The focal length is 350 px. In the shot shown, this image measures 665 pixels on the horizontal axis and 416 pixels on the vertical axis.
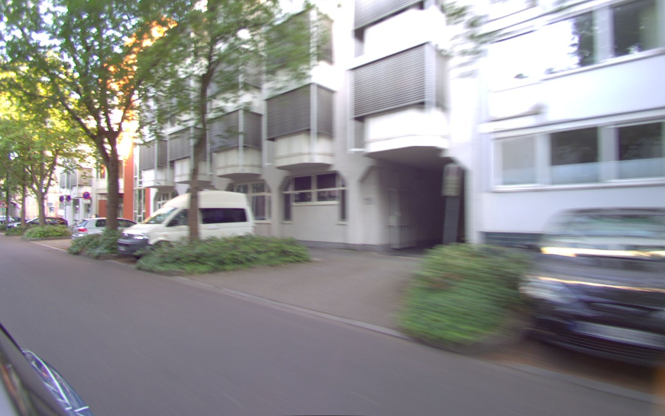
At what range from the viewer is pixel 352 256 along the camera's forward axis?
11942mm

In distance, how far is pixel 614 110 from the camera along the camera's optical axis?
26.7 feet

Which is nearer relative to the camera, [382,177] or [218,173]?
[382,177]

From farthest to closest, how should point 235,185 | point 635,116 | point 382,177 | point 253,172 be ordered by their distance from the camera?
point 235,185 > point 253,172 > point 382,177 > point 635,116

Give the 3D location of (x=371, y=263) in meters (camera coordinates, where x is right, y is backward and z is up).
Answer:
(1.30, -10.28, -1.65)

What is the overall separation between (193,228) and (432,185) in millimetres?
11099

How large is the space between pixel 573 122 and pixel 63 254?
1939cm

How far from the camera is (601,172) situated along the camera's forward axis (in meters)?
8.36

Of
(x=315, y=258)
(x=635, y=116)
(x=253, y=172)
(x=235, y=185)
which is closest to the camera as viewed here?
(x=635, y=116)

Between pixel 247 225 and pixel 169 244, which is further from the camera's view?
pixel 247 225

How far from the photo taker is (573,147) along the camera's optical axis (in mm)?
12574

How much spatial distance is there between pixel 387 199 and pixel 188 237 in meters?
7.41

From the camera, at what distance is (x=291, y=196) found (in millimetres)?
15949

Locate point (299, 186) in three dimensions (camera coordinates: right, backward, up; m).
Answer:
(-1.29, -15.67, 0.91)

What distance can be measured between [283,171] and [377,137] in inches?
238

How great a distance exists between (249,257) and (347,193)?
5118mm

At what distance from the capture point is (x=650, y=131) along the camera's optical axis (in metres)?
10.6

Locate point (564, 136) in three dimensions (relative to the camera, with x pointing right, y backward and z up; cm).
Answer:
(764, -1115, 219)

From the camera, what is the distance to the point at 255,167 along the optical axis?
16.9 metres

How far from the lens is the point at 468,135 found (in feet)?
34.3

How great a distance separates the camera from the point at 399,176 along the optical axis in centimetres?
1397

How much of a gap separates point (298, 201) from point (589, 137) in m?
11.9

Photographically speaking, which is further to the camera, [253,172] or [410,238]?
[253,172]
